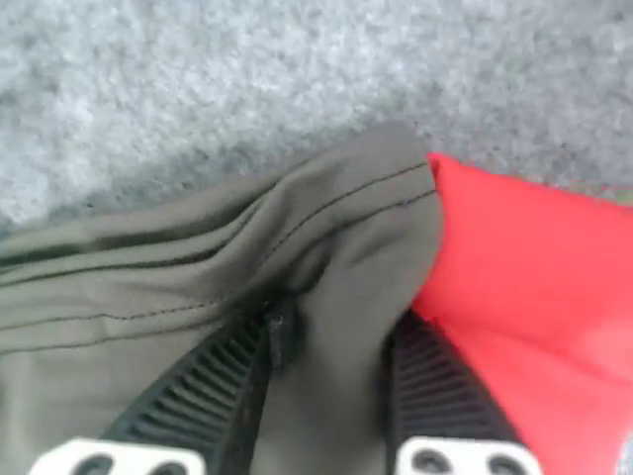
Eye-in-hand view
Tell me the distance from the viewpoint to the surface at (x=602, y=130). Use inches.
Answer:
Close to 4.6 inches.
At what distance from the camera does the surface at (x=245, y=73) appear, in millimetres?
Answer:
Approximately 110 millimetres.
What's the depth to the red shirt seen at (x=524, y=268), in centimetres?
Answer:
11.4 centimetres from the camera.
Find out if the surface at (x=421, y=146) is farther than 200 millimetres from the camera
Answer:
No
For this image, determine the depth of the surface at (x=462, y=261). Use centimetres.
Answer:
Approximately 11.6 centimetres.
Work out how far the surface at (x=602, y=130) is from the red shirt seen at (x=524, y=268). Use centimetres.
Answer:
They're about 4.1 centimetres apart.
